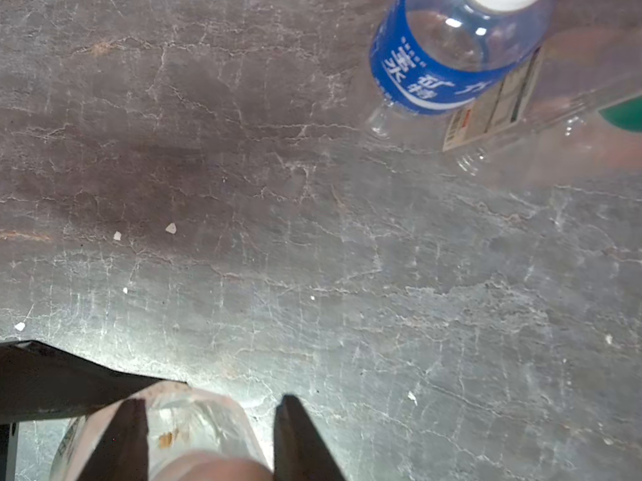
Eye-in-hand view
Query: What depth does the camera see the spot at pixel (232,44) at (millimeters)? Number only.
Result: 352
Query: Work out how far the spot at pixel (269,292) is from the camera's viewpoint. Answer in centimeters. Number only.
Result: 36.1
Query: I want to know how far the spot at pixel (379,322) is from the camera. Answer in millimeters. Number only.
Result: 369
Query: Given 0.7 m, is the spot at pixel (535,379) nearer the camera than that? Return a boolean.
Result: True
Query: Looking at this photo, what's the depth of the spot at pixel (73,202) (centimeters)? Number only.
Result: 34.2
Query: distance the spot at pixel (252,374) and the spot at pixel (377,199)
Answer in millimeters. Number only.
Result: 163
